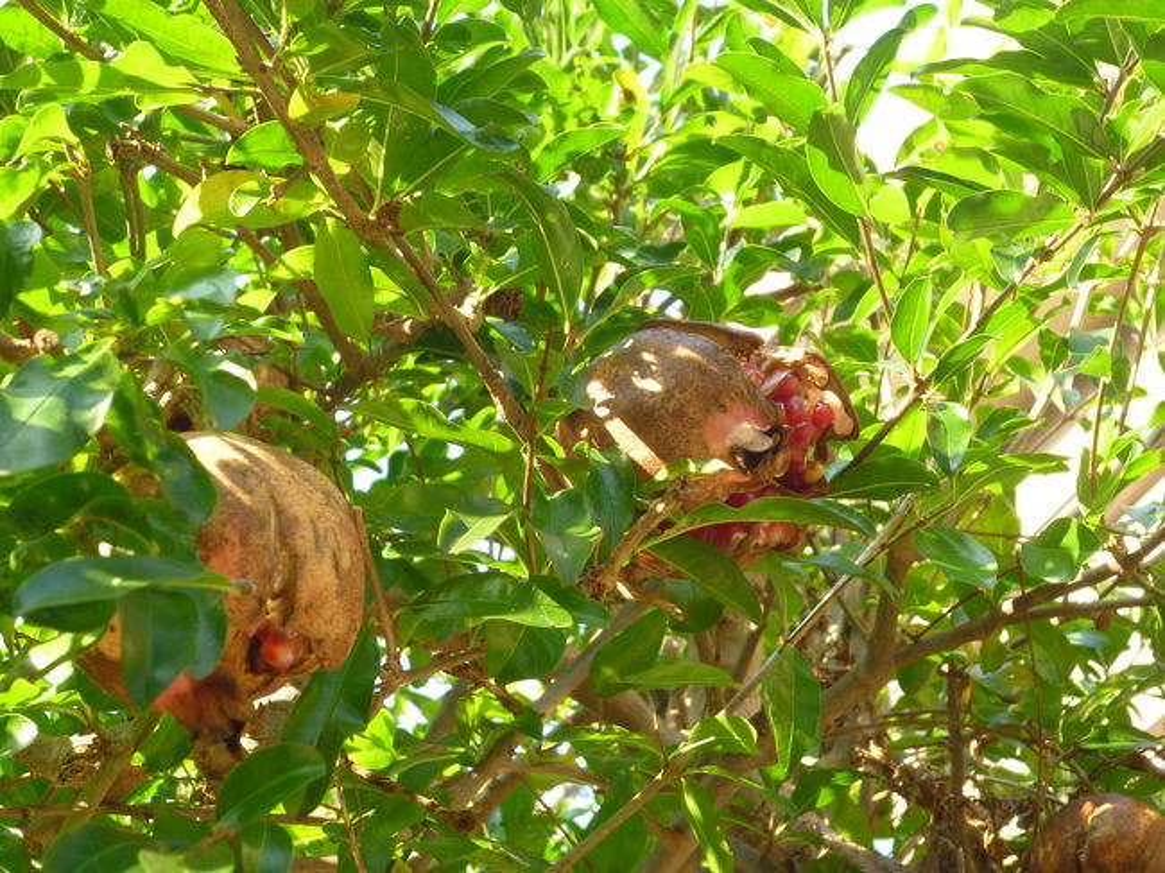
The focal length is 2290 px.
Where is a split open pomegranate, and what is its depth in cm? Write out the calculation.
Location: (721, 416)
Edge pixels: (595, 363), (825, 463)
Size in the image = sqrt((825 - 595)^2 + (463 - 363)^2) = 251 px
Real size: about 8.8 cm
Distance from the camera = focal length * real size / size in the image = 2290 * 8.8 / 251 = 80.3 cm
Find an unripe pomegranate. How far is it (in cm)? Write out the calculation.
Location: (278, 574)
Edge pixels: (214, 732), (303, 463)
Size in the image = sqrt((303 - 214)^2 + (732 - 463)^2) = 283 px
Real size: about 8.5 cm
Distance from the camera = focal length * real size / size in the image = 2290 * 8.5 / 283 = 68.8 cm
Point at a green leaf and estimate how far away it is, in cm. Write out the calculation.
Location: (101, 587)
Edge pixels: (13, 601), (221, 576)
Size in the image = sqrt((221 - 13)^2 + (601 - 576)^2) = 209 px
Real size: about 5.4 cm
Distance from the camera = focal length * real size / size in the image = 2290 * 5.4 / 209 = 59.2 cm
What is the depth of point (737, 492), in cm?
82.0
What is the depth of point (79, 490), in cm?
65.0
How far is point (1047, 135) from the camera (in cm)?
85.7
